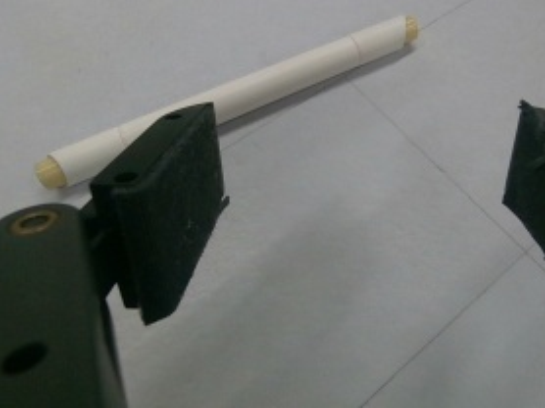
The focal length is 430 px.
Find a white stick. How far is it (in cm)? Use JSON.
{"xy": [236, 93], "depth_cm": 15.4}
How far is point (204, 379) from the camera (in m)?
0.117
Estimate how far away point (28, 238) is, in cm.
6.6
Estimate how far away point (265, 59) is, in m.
0.174
